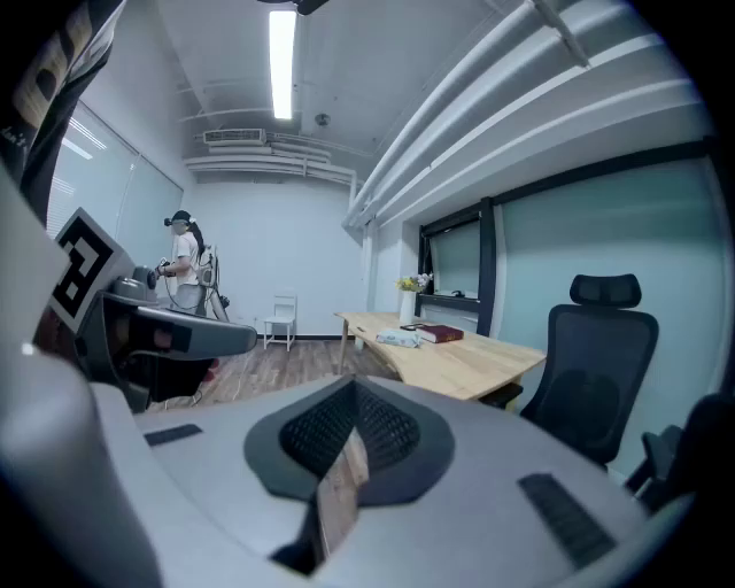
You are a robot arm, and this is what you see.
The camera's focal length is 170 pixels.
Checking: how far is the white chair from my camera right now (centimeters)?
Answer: The camera is separated from the white chair by 245 cm.
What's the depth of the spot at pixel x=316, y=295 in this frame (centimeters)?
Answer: Looking through the camera, the spot at pixel x=316, y=295 is about 275 cm away.
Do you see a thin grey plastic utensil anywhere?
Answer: no
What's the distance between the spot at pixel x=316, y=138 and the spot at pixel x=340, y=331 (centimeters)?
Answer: The spot at pixel x=340, y=331 lies at a distance from the spot at pixel x=316, y=138 of about 313 cm.
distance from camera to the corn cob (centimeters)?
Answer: I can't spot any corn cob.
